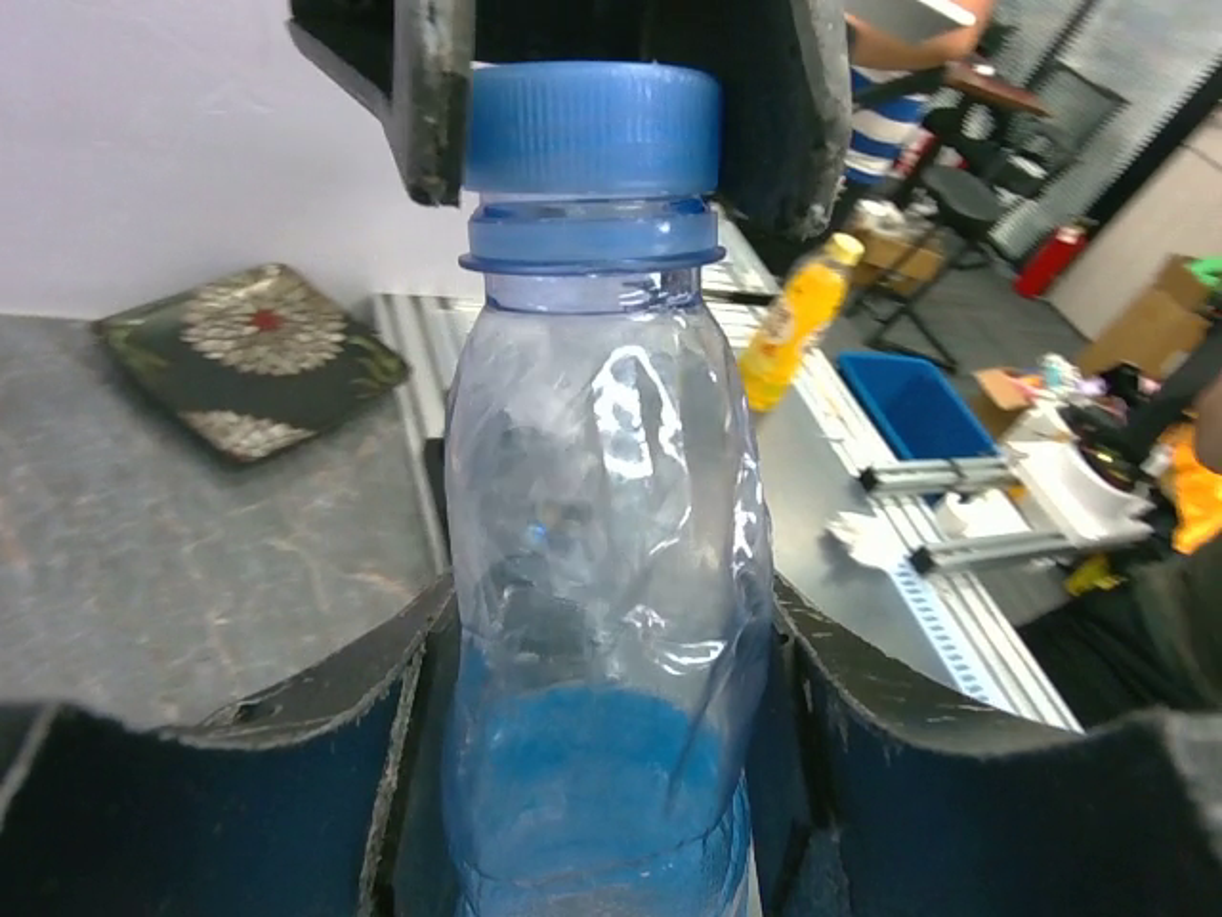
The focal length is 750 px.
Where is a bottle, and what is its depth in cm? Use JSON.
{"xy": [613, 549], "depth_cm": 8.8}
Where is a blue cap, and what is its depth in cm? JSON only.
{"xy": [583, 128], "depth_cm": 7.8}
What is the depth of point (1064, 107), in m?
3.503
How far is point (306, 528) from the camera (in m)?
0.578
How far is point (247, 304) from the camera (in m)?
0.690
